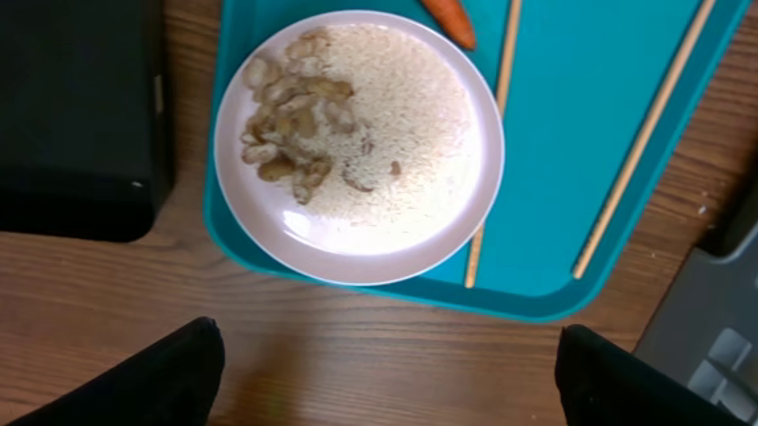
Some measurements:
Quick check: width of the white bowl? Roughly is fine.

0.18 m.

How far would I have to move to get from the chopstick @ column 509, row 44 to the white bowl @ column 291, row 234 in a straight line? Roughly is fine.

0.19 m.

